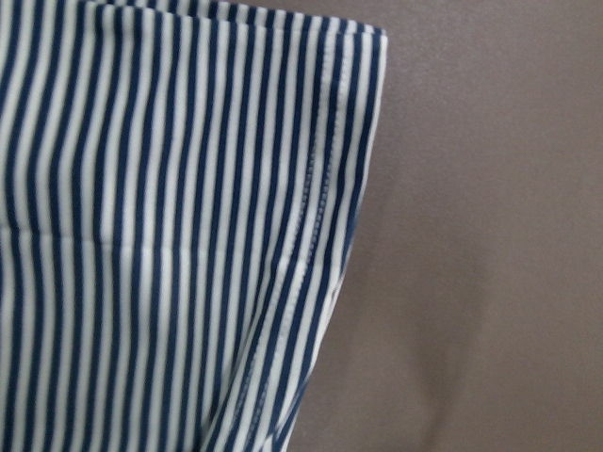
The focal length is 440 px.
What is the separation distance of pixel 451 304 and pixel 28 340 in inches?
5.75

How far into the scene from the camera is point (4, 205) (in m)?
0.131

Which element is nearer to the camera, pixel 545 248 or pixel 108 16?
pixel 108 16

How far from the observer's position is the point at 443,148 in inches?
6.39

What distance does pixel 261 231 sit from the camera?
14.9 centimetres

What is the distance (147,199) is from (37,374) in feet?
0.214

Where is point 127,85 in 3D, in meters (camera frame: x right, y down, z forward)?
(-0.055, -0.044, 0.138)

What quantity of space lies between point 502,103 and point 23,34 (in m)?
0.165

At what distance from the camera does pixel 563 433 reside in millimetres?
179

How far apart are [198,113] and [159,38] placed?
0.026m

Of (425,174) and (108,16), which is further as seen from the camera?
(425,174)

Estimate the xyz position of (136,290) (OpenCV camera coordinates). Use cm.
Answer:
(-5.3, 2.1, 13.9)

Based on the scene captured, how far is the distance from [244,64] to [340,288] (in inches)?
3.34

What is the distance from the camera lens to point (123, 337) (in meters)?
0.140

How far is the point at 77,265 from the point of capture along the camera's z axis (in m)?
0.137

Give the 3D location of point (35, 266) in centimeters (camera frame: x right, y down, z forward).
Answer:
(-8.3, 1.3, 13.5)

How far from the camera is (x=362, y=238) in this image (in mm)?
159

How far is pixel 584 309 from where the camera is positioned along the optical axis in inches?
6.96

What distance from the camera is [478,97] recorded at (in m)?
0.164

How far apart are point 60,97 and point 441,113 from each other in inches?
5.08

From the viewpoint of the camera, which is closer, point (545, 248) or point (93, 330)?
point (93, 330)
